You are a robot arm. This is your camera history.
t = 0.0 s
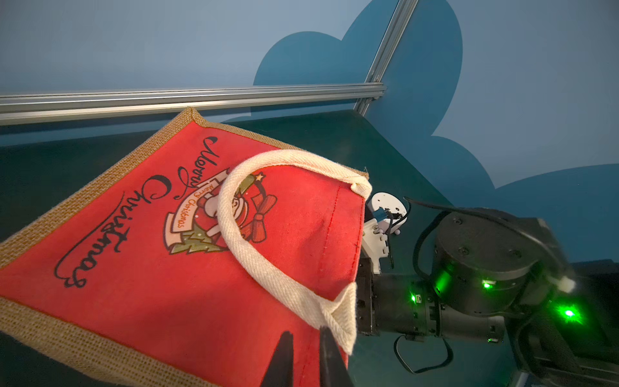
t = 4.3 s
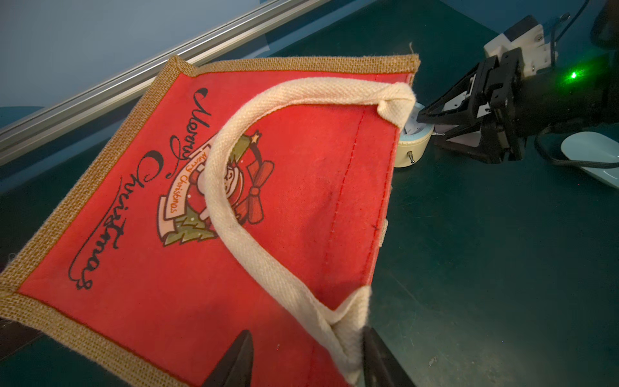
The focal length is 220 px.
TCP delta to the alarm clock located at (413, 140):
right: 14.5 centimetres, up: 3.2 centimetres, forward: 23.4 centimetres
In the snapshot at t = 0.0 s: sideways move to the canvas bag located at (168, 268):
left: 11.0 centimetres
